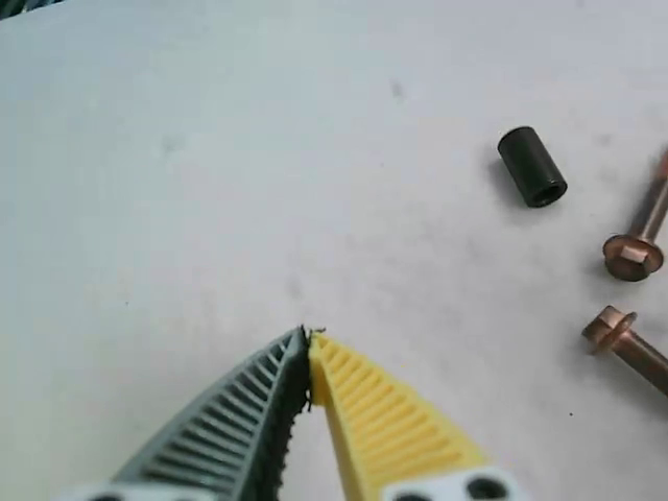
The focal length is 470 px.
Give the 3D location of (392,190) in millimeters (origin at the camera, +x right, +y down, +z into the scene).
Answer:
(29, -31, 236)

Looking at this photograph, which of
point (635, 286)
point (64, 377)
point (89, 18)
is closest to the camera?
point (635, 286)

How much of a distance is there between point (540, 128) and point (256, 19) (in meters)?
0.22

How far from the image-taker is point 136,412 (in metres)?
0.21

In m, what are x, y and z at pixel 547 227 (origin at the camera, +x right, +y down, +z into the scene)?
(0.092, -0.011, 0.205)

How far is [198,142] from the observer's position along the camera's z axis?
0.29 metres

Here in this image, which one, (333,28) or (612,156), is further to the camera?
(333,28)

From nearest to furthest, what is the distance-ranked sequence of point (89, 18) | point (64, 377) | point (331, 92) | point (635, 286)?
point (635, 286) → point (64, 377) → point (331, 92) → point (89, 18)

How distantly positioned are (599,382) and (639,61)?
0.557 ft

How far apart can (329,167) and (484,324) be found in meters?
0.12

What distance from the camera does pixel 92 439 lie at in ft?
0.68

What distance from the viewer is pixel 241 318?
221 mm

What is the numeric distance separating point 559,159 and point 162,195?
0.21 m

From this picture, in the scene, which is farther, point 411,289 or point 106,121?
point 106,121

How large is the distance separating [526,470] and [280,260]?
0.14 metres

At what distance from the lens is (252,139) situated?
28.1 centimetres

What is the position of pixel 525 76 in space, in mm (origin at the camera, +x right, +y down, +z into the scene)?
(101, -94, 252)

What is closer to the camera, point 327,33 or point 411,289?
point 411,289

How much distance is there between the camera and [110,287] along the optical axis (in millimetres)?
250

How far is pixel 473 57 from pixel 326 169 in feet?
0.35

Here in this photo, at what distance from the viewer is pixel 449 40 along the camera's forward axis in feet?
0.93

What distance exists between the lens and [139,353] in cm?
22.5

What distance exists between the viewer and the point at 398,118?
260 millimetres
